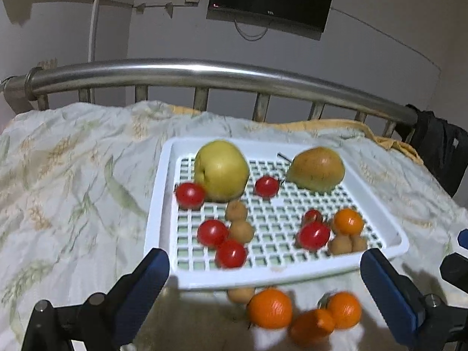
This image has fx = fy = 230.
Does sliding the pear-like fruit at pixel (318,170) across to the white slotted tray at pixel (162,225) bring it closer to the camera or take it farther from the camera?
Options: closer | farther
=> closer
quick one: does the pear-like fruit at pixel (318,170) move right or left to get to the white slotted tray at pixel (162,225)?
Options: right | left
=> left
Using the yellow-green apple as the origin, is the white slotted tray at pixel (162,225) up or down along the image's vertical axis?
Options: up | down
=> down
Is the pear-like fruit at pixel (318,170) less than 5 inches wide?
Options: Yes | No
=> Yes
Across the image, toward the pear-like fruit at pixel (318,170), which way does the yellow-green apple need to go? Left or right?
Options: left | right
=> right
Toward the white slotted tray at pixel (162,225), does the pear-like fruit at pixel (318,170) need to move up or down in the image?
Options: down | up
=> down
